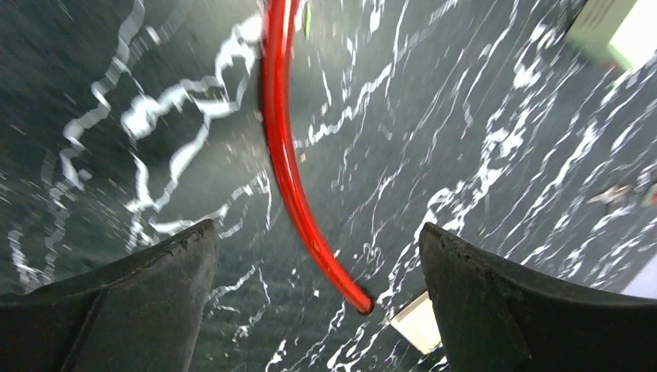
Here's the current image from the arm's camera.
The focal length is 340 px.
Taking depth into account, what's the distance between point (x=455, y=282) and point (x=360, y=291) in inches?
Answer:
7.1 in
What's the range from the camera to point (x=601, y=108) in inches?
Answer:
11.8 in
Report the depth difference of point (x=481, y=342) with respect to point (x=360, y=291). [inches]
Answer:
-7.4 in
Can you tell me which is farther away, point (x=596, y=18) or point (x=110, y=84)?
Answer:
Point (x=596, y=18)
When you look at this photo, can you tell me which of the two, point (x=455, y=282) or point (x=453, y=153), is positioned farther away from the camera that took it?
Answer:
Point (x=453, y=153)
